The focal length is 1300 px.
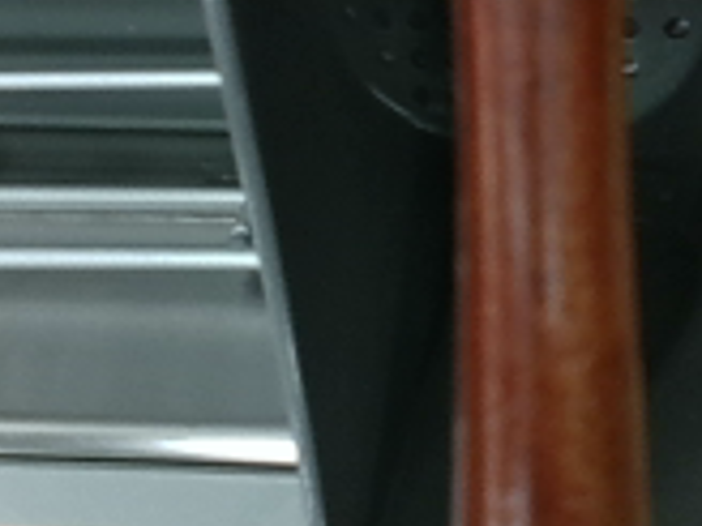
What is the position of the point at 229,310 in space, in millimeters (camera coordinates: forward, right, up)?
(219, -20, -8)

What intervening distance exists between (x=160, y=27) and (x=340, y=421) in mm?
124

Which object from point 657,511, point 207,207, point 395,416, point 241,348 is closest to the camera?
point 657,511

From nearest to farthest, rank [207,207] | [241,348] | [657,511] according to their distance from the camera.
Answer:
[657,511] → [241,348] → [207,207]

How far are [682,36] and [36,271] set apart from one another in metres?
0.12

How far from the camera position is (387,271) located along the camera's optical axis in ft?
0.57

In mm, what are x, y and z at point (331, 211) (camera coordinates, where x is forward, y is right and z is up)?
(145, -2, 6)

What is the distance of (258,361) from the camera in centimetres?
20.8

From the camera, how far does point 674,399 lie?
0.555 ft

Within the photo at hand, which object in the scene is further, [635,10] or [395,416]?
[635,10]

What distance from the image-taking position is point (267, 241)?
12.6 cm

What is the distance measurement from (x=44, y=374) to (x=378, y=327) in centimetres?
6.7

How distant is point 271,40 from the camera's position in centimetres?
12.0

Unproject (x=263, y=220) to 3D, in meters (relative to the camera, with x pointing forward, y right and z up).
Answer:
(0.124, -0.008, 0.004)

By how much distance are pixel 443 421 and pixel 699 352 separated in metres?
0.04

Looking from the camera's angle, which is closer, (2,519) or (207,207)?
(2,519)

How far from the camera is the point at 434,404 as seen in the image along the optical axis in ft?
0.63

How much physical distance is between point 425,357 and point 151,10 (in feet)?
0.32

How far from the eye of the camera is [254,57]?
0.12 meters

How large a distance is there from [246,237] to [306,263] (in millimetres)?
93

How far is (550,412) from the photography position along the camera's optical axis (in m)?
0.08

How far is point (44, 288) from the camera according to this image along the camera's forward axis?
231 mm

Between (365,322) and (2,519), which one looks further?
(2,519)
